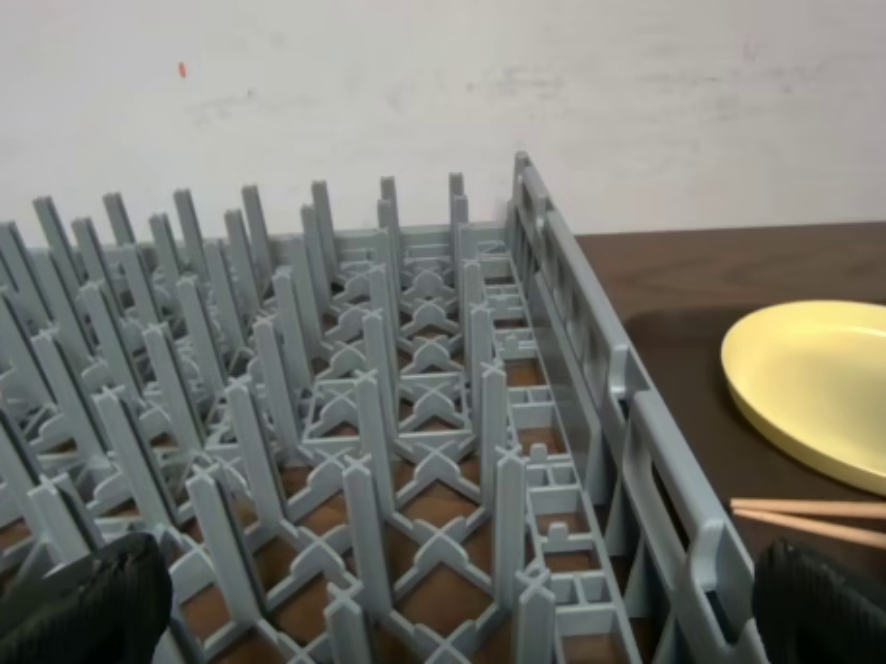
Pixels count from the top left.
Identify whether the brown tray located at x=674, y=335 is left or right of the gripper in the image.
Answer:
right
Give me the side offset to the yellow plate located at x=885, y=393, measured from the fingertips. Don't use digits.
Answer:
right: twenty-six centimetres
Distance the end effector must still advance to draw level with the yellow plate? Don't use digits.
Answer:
twenty-six centimetres
